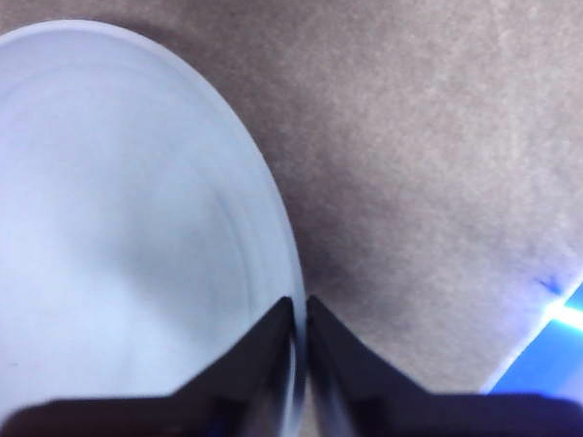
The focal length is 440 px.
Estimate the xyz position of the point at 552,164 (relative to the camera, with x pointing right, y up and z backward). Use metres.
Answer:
(0.092, 0.019, -0.155)

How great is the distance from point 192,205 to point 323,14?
3.53 inches

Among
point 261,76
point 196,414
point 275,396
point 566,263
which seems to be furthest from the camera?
point 261,76

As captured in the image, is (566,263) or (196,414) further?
(566,263)

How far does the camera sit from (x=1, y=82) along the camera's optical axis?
0.581 feet

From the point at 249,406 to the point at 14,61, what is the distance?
0.170 meters

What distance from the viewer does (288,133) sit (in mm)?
174

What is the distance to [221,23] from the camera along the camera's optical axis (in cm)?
18.0

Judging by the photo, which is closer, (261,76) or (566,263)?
(566,263)

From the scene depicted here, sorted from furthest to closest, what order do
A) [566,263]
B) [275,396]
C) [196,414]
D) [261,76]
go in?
1. [261,76]
2. [566,263]
3. [275,396]
4. [196,414]

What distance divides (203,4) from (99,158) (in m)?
0.076

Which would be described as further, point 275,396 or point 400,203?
point 400,203

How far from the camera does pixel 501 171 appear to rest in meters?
0.159

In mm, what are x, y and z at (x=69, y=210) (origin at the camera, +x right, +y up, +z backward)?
(-91, 3, -182)

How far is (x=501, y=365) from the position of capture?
0.524 feet

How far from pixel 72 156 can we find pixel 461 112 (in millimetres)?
153

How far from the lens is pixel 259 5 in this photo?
0.178 m

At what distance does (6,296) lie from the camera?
7.36 inches

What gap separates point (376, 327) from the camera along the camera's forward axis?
16.8cm

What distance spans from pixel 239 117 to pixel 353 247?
2.74 inches

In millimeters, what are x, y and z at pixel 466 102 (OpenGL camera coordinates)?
(64, 42, -161)

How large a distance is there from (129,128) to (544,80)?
6.06 inches

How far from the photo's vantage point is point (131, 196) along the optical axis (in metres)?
0.176
